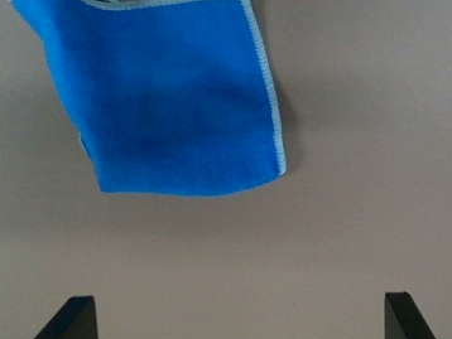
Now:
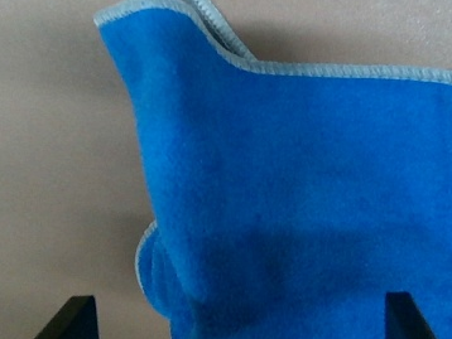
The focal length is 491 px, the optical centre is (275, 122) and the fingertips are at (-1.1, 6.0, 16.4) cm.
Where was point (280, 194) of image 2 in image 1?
[142, 83]
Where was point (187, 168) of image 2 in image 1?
[71, 77]
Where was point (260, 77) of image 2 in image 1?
[122, 12]
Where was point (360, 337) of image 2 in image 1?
[207, 157]
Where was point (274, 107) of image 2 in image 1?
[133, 30]
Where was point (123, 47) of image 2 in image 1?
[26, 12]
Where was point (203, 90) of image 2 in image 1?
[75, 31]
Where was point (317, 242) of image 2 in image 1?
[166, 106]
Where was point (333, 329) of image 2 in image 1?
[186, 154]
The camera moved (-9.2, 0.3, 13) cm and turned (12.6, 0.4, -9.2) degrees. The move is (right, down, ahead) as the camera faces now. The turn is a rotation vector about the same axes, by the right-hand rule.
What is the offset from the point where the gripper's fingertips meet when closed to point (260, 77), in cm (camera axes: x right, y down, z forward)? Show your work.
Match in image 1: (122, 12)
Lens distortion: small
Without the rotation = (122, 12) rotated by (-12.6, -0.4, 9.2) degrees = (133, 99)
Shift in x = 133 - 260 = -127 px
Pixels from centre = 133 - 275 = -142 px
Depth = (focal length * move right - pixels from centre * move ahead) / shift = (491 * (-9.2) - (-142) * 13) / (-127) = (-4517.2 - (-1846)) / (-127) = -2671.2 / (-127) = 21.0 cm
Right of the camera = (x - centre x) * depth / focal length = (260 - 275) * 21.0 / 491 = -0.6 cm
Down from the camera = (y - centre y) * depth / focal length = (77 - 122) * 21.0 / 491 = -1.9 cm
Offset = (right, down, depth) - fingertips = (-0.6, -1.9, 21.0) - (-1.1, 6.0, 16.4) = (0.5, -7.9, 4.6) cm
Between the fingers? no
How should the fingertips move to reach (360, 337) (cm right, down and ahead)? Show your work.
Match in image 1: (207, 157)
Lens distortion: small
Without the rotation = (207, 157) rotated by (-12.6, -0.4, 9.2) degrees = (187, 256)
Shift in x = 187 - 360 = -173 px
Pixels from centre = 187 - 275 = -88 px
Depth = (focal length * move right - pixels from centre * move ahead) / shift = (491 * (-9.2) - (-88) * 13) / (-173) = (-4517.2 - (-1144)) / (-173) = -3373.2 / (-173) = 19.5 cm
Right of the camera = (x - centre x) * depth / focal length = (360 - 275) * 19.5 / 491 = 3.4 cm
Down from the camera = (y - centre y) * depth / focal length = (337 - 122) * 19.5 / 491 = 8.5 cm
Offset = (right, down, depth) - fingertips = (3.4, 8.5, 19.5) - (-1.1, 6.0, 16.4) = (4.5, 2.5, 3.1) cm
Between the fingers? no
